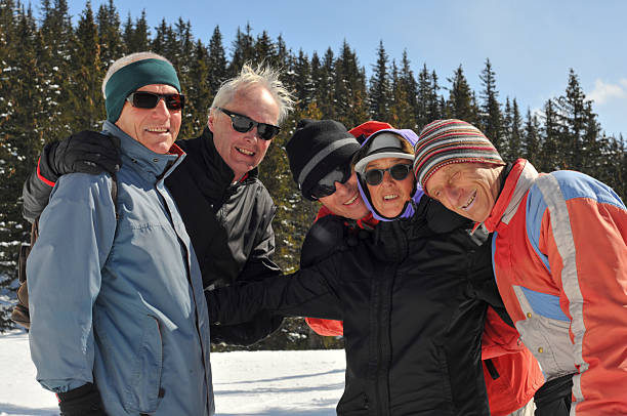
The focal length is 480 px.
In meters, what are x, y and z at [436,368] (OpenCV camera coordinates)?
(0.63, 0.82, 2.48)

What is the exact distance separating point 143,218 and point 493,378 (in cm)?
202

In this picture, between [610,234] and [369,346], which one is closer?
[610,234]

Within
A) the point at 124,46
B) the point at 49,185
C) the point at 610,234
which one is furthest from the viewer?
the point at 124,46

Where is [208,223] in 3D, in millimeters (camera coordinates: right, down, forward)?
(-729, 110, 3363)

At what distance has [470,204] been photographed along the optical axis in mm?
2328

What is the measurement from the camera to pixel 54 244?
1.91 m

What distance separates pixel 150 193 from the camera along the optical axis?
2385 mm

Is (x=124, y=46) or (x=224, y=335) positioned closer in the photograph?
(x=224, y=335)

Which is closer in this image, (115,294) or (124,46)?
(115,294)

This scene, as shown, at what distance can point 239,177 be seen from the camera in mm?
3676

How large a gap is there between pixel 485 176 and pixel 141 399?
185 centimetres

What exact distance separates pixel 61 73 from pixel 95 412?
3904cm

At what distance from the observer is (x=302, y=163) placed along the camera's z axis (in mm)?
3238

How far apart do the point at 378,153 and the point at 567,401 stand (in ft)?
5.00

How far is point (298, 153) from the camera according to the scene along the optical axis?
10.8 feet

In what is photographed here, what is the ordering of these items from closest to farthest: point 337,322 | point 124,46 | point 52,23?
point 337,322 < point 124,46 < point 52,23

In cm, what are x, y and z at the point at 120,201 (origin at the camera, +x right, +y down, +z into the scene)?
(-86, -3, 217)

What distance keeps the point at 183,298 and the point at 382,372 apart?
109 centimetres

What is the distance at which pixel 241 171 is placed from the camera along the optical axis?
3645 mm

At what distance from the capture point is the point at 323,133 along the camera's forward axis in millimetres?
3207

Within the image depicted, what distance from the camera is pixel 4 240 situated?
80.8 ft

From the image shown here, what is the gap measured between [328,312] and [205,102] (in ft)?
128
